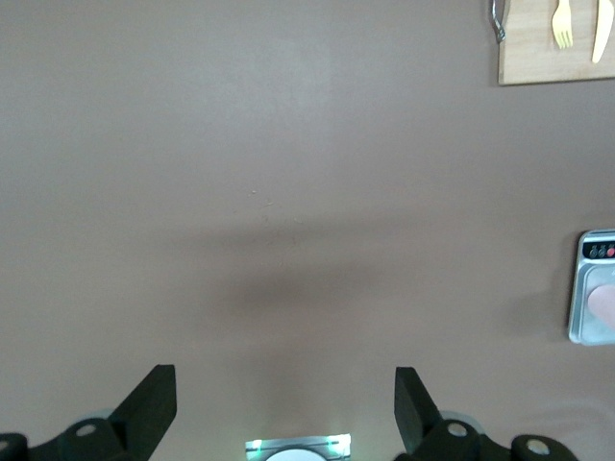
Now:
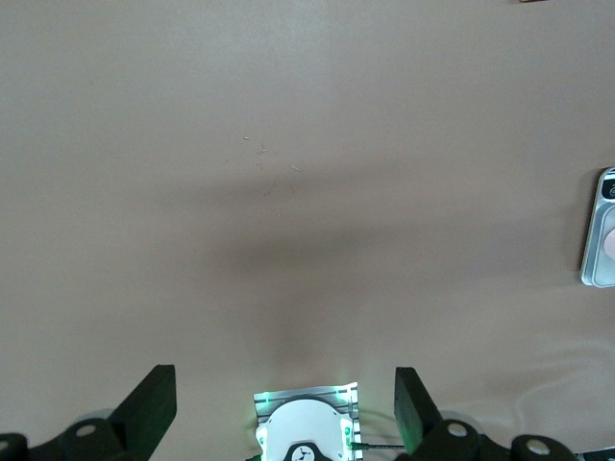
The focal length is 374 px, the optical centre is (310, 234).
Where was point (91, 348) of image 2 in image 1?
[89, 386]
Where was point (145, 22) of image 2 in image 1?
[172, 91]
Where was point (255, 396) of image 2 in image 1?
[247, 443]
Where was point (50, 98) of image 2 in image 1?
[82, 151]
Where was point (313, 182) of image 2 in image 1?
[313, 235]
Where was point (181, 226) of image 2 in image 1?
[187, 270]
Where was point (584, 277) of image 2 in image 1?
[572, 334]
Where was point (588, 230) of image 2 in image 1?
[573, 288]
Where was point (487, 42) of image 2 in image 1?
[472, 118]
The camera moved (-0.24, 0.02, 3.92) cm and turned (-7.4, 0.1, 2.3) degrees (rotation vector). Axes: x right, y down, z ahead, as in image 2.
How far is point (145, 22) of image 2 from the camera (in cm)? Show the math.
Match in image 1: (172, 91)
Lens distortion: small
Corrected for the turn = (172, 91) rotated by (7.4, -0.1, -2.3) degrees = (156, 39)
Parallax in y = 39 − 22 = 17 px
Pixels from centre = 39 − 234 = -195 px
Depth = (focal length × move down − pixels from centre × move ahead) ÷ parallax = (374 × 0.02 − (-195) × 3.92) ÷ 17 = (7.48 − (-764.4)) ÷ 17 = 771.88 ÷ 17 = 45.4 cm
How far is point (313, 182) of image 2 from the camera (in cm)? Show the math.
Match in image 1: (313, 235)
Lens distortion: small
Corrected for the turn = (313, 235) rotated by (7.4, -0.1, -2.3) degrees = (311, 186)
Parallax in y = 186 − 182 = 4 px, too small to triangulate
Depth by eye ≈ 55.3 cm
